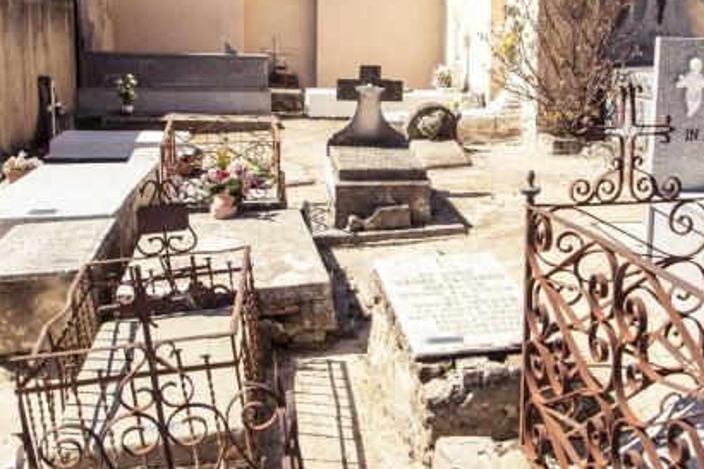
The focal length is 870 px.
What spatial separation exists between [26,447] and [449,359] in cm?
207

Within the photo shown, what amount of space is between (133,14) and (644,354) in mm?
17549

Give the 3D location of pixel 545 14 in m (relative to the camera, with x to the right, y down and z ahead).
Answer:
(2.83, -3.23, 12.42)

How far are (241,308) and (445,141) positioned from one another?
7.92m

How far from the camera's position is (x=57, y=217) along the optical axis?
6732 mm

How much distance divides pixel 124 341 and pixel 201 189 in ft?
11.4

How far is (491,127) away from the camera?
43.7ft

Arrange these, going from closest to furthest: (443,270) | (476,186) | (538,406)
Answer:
(538,406) < (443,270) < (476,186)

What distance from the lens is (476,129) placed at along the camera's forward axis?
13.3 metres

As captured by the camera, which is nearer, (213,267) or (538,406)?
(538,406)

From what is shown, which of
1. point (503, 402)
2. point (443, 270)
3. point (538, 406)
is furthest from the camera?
point (443, 270)

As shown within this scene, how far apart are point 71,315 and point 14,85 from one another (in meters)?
7.06

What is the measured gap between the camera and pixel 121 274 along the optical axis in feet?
20.6

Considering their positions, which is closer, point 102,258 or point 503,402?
point 503,402

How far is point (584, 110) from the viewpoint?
11.9 metres

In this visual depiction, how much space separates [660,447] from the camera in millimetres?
3326

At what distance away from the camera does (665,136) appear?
6565 millimetres

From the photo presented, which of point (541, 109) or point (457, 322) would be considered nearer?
point (457, 322)

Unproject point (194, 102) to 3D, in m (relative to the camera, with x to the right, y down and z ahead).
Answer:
(-2.64, -2.27, 15.29)

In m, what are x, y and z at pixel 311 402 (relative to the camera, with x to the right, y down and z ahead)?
(-0.22, 0.98, 5.24)

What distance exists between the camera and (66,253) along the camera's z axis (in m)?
6.01

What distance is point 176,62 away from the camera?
1547 centimetres

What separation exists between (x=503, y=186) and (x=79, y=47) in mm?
8229
